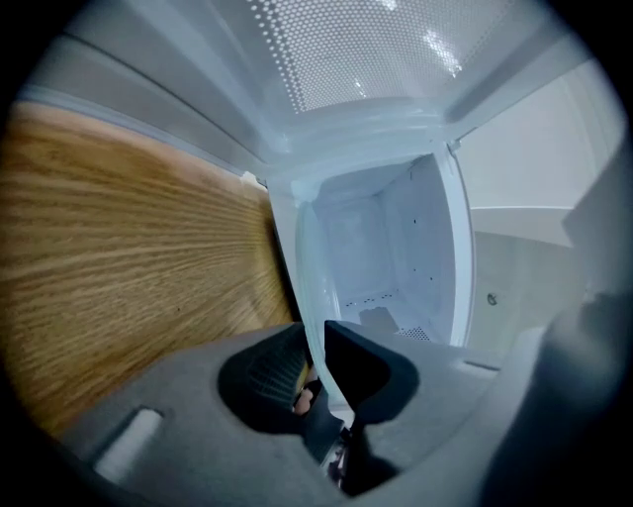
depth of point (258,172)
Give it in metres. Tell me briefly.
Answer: The z-distance from the camera to point (258,172) is 0.126 m.
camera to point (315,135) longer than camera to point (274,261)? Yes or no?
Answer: no
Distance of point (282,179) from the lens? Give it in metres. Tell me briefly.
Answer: Relative to the camera, point (282,179) sits at a depth of 0.150 m.
